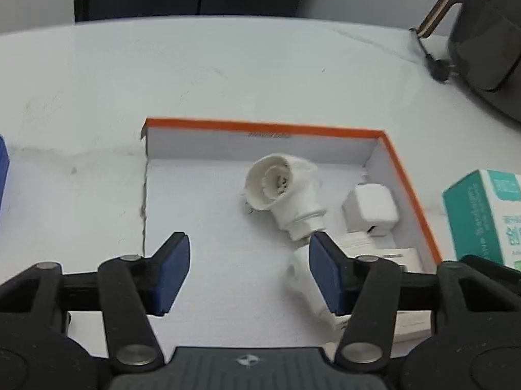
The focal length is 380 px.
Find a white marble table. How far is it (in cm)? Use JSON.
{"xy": [202, 70], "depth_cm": 45.8}
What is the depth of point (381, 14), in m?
1.131
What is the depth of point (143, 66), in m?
0.443
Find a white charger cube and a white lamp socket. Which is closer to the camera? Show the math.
White charger cube: at (371, 209), depth: about 32.3 cm
White lamp socket: at (286, 193), depth: about 28.9 cm
Compare the depths: 28.9 < 32.3
Closer to the camera: white lamp socket
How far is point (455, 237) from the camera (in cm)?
17.1
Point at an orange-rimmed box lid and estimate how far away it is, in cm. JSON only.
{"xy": [403, 180], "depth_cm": 33.3}
